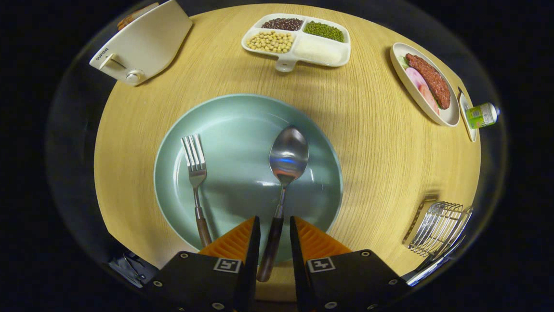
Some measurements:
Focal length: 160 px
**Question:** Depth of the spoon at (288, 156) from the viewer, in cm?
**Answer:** Its depth is about 15.8cm.

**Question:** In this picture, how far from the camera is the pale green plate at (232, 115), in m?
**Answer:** 0.167m from the camera.

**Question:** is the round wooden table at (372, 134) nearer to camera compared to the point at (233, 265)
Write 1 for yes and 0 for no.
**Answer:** 0

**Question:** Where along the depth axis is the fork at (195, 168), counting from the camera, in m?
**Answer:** Somewhere near 0.166m.

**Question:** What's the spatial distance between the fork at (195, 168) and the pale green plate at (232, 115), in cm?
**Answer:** I get 8.2cm.

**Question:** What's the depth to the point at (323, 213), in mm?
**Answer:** I'd say 152mm.

